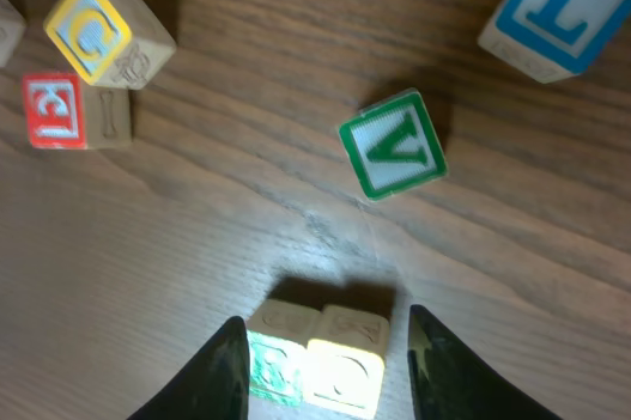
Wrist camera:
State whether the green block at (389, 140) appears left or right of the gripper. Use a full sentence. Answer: To line up with the green block at (389, 140), the gripper must shift right.
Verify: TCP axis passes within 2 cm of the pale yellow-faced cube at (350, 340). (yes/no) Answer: no
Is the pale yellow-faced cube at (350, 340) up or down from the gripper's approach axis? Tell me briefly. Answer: The gripper should go down.
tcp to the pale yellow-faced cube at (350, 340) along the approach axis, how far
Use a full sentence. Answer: Only counting the approach direction, the pale yellow-faced cube at (350, 340) is forward of the fingertip plane by 4.6 cm.
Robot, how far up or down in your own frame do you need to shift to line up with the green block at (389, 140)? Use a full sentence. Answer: The up/down offset of the green block at (389, 140) from the tool axis, in the end effector's frame, is 3.6 cm up.
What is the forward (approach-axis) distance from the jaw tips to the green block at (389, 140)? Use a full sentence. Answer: The remaining forward travel before the fingers are even with the green block at (389, 140) is 5.5 cm.
